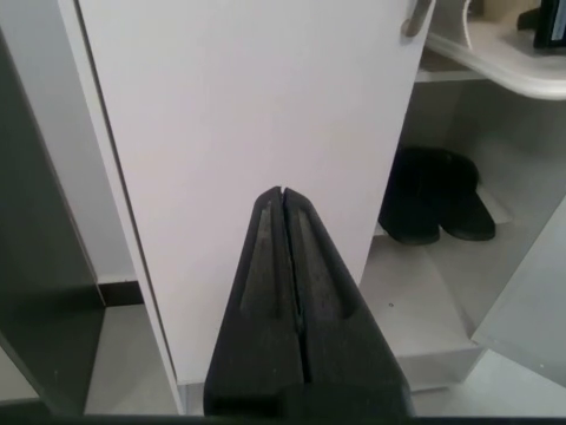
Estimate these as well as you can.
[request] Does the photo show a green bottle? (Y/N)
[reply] N
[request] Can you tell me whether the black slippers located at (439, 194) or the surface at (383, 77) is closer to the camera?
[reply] the surface at (383, 77)
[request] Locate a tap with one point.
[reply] I don't see a tap.
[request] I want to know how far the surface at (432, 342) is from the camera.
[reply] approximately 60.5 cm
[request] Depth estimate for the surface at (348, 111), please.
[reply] approximately 30.6 cm
